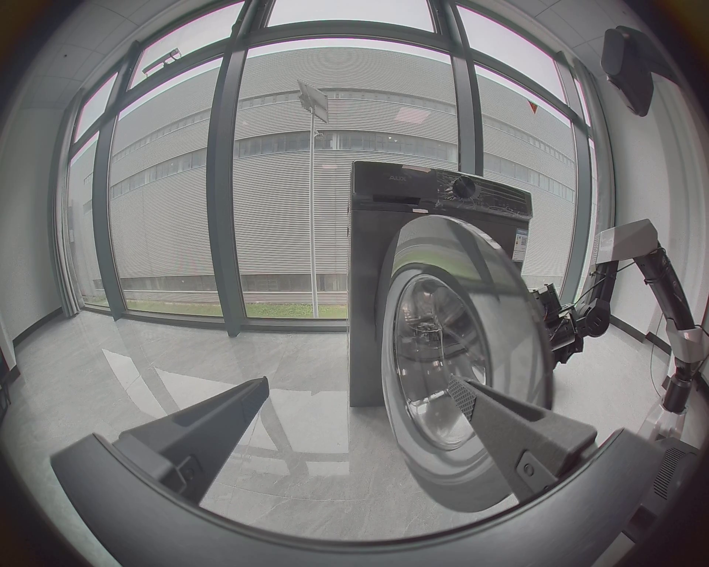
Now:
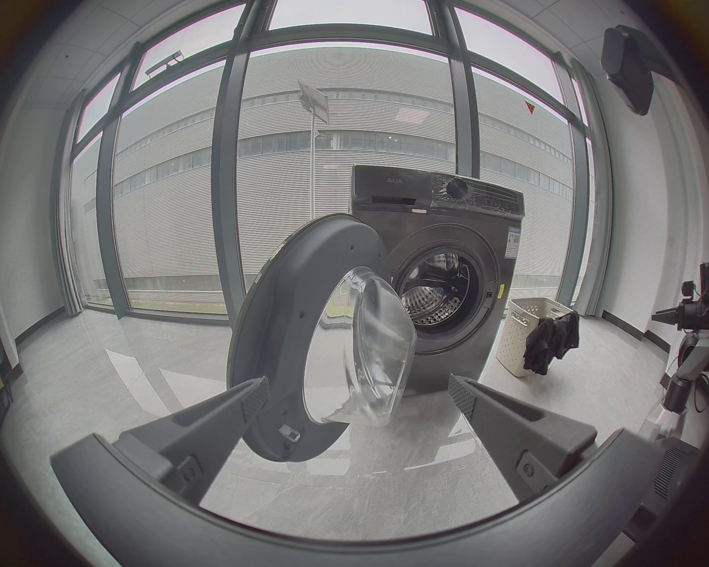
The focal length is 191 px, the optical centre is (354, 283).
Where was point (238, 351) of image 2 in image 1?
moved
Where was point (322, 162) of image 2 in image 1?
[322, 162]
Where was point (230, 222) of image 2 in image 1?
[227, 223]
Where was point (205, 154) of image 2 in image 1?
[203, 154]
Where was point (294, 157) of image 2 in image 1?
[293, 157]
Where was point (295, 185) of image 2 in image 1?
[294, 186]
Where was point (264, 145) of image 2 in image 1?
[263, 144]
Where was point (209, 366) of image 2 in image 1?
[205, 370]
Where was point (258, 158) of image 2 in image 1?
[257, 158]
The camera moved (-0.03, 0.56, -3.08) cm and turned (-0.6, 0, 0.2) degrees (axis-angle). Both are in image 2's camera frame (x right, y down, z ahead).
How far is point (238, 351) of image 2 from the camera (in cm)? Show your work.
Same point in image 1: it moved, so can't triangulate
Depth ≈ 15.4 cm
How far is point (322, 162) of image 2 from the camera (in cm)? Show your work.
Same point in image 1: (322, 162)
Lens distortion: too large to triangulate
Depth ≈ 99.5 cm
